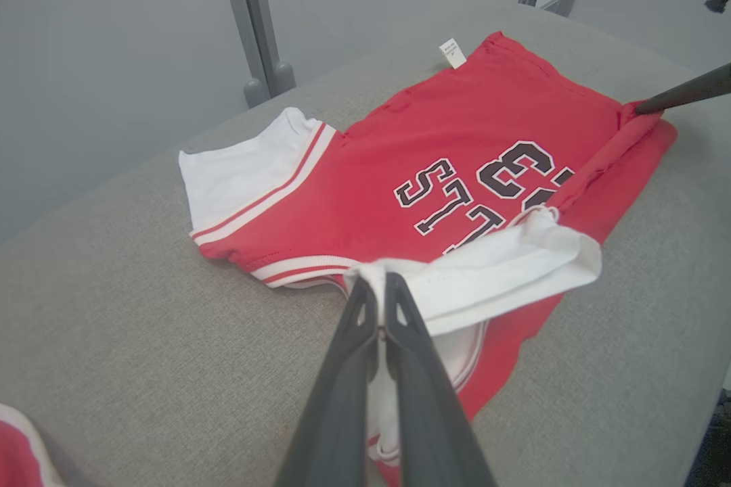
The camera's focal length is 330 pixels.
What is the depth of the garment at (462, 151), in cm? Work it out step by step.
Physical size: about 44.2 cm
Endpoints: (189, 199), (659, 118)
Apparent size = sqrt((659 - 189)^2 + (199 - 118)^2) = 477 px
Distance = focal length * physical size / apparent size = 330 * 44.2 / 477 = 30.6 cm
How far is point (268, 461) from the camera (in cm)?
17.7
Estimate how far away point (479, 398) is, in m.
0.196
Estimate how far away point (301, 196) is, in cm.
26.2
